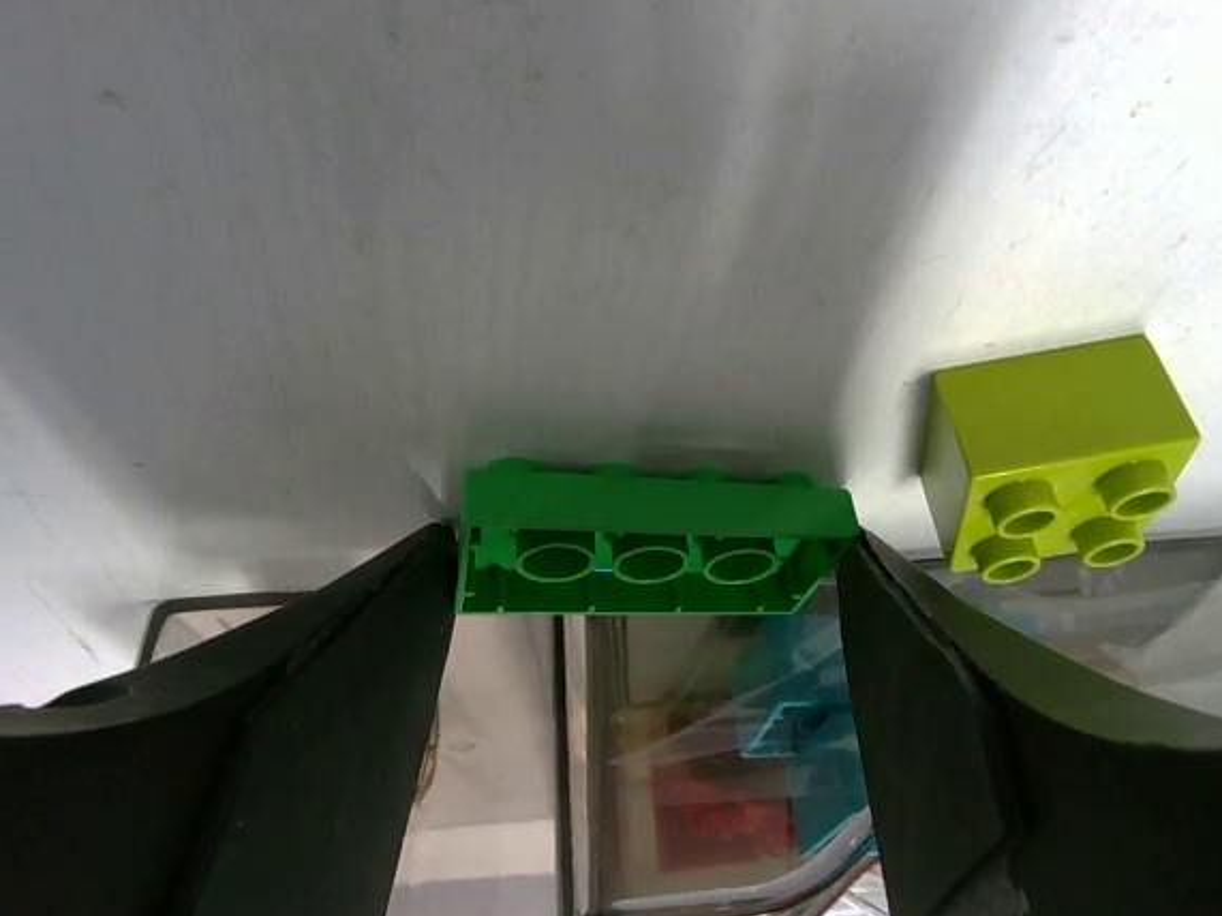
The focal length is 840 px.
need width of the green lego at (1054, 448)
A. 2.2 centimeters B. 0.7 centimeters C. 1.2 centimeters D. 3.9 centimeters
D.
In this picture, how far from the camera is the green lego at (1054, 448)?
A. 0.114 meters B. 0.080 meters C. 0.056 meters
A.
